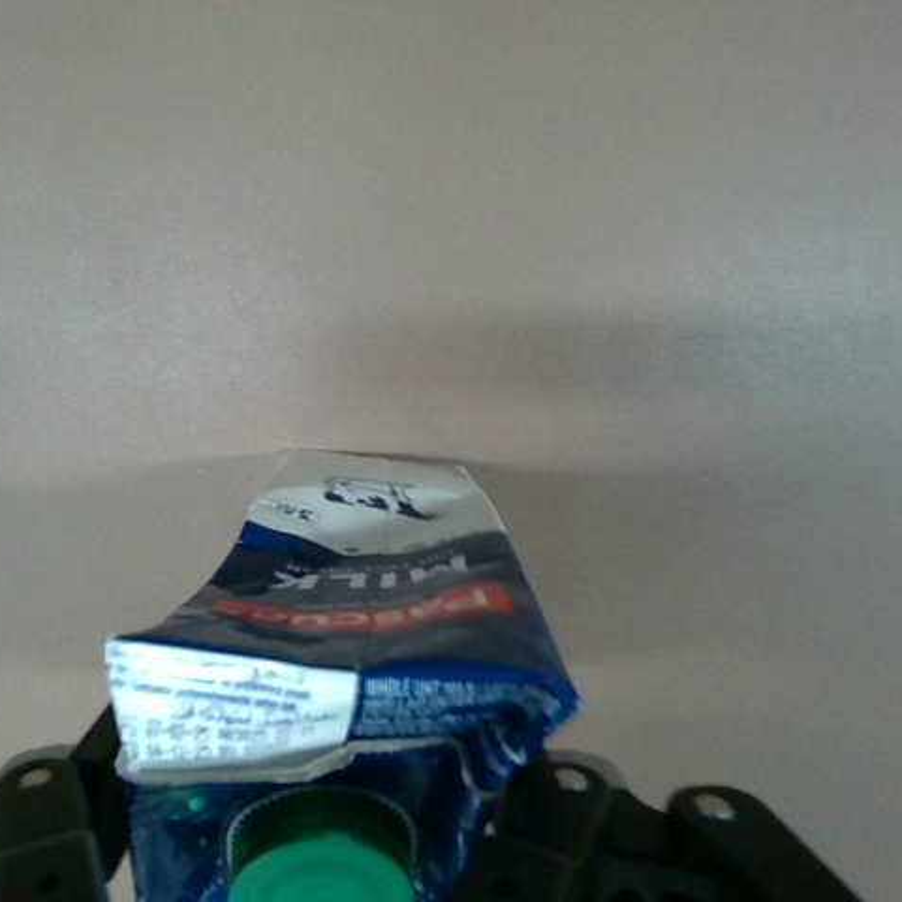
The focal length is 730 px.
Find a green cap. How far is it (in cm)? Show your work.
Location: (311, 844)
Edges: (228, 844), (412, 844)
Span in the image = 412 - 228 = 184 px
Actual span ~ 2.9 cm
Depth = focal length * actual span / span in the image = 730 * 2.9 / 184 = 11.5 cm
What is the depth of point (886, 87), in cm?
27.1
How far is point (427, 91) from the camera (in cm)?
27.2
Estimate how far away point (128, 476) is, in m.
0.298
